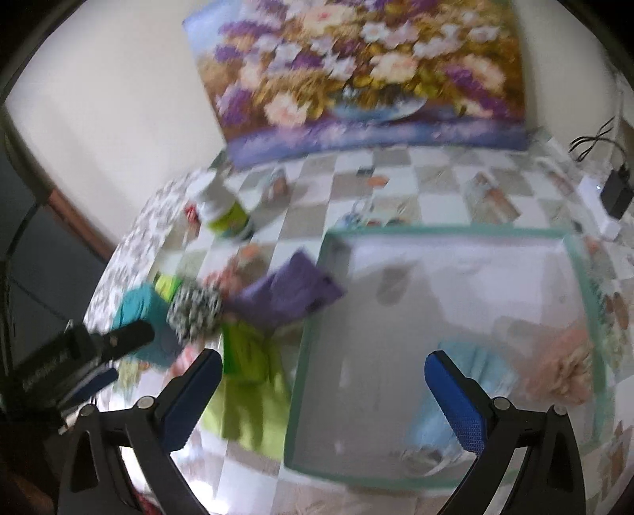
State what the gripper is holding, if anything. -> The gripper is open and isn't holding anything.
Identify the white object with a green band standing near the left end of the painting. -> It is a white bottle with a green label.
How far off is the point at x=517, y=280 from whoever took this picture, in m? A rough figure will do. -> I'd say 0.19 m.
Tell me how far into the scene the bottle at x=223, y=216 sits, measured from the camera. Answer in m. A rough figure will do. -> Estimated at 0.29 m.
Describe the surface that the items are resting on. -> They are on a table covered with a patterned, checkered tablecloth.
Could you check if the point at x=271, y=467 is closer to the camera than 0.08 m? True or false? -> False.
